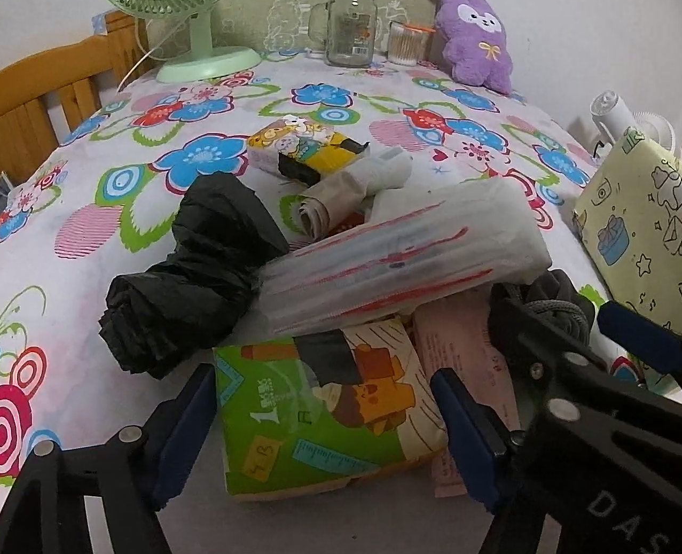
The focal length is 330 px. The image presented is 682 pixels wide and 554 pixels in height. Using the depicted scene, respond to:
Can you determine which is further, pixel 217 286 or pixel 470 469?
pixel 217 286

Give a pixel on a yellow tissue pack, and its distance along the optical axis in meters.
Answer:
(304,148), 0.200 meters

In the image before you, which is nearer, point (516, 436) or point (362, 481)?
point (516, 436)

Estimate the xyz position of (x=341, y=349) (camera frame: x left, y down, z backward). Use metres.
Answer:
(0.000, 0.025, -0.112)

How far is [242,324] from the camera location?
0.453 ft

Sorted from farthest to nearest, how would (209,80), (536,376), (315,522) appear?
(209,80)
(536,376)
(315,522)

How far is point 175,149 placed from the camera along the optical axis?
240 millimetres

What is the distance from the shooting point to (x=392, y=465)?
0.090 meters

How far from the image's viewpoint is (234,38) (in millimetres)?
481

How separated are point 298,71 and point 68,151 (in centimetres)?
32.5

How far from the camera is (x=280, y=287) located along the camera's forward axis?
0.416 ft

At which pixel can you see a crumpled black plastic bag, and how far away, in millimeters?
(192, 276), 124 millimeters

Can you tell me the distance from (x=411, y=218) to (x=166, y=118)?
306 millimetres

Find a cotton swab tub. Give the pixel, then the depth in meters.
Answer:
(405, 41), 0.459 meters

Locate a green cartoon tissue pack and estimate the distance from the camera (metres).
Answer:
[320,415], 0.095 metres

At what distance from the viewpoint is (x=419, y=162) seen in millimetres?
248

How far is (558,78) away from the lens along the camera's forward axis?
0.563 m

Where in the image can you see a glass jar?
(350, 25)

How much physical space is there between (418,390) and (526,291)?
7.4 cm

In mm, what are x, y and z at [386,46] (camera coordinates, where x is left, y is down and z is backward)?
(-94, -444, -519)

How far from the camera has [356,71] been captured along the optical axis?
424 millimetres

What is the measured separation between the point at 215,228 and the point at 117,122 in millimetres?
308

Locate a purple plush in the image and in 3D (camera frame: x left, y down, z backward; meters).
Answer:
(474, 41), at (-0.231, -0.395, -0.417)
